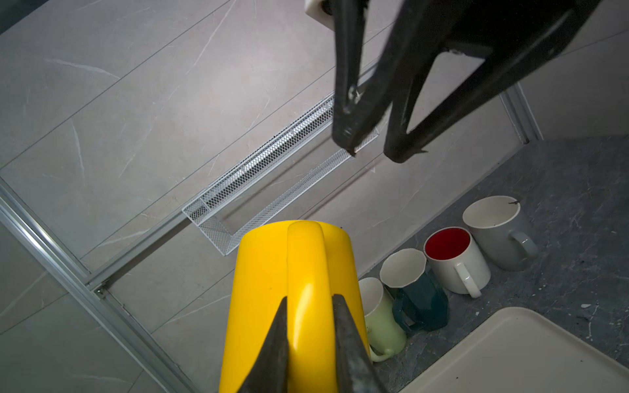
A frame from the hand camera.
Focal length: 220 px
Query: If the grey mug near (501, 220) should be pushed away from the pale green mug near (385, 333), do the fingers go on its right or left side in the camera image?
Result: left
Query: If someone who confuses left with right were asked to point at the object on the left here, which would they point at, the grey mug near (501, 220) or the pale green mug near (385, 333)?
Result: the grey mug
Query: If the white mug near (457, 262) were pushed to the right in the image, would it end up nearer the photo's centre?
Result: no
Query: Say someone nudges the white mug near (457, 262) straight toward the middle of the picture. Would it slide right or left?
Result: left
